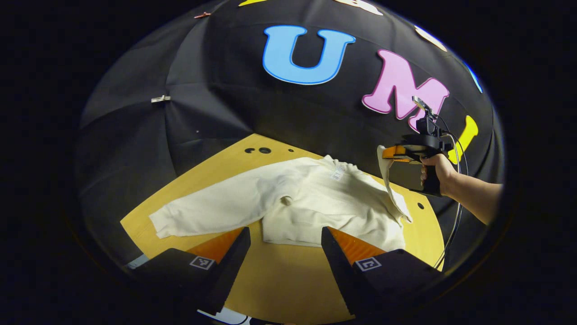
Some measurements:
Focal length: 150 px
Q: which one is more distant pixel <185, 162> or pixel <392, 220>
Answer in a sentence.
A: Of pixel <185, 162> and pixel <392, 220>, the one with the larger depth is pixel <185, 162>.
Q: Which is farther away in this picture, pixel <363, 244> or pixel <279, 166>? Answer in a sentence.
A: Given pixel <363, 244> and pixel <279, 166>, the farther one from the lens is pixel <279, 166>.
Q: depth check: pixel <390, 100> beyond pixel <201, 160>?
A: no
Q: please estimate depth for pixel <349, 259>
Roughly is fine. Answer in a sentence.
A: From the lens, pixel <349, 259> is about 0.08 m away.
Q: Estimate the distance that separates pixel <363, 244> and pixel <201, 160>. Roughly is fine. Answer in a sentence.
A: Pixel <201, 160> lies at a distance from pixel <363, 244> of about 0.86 m.
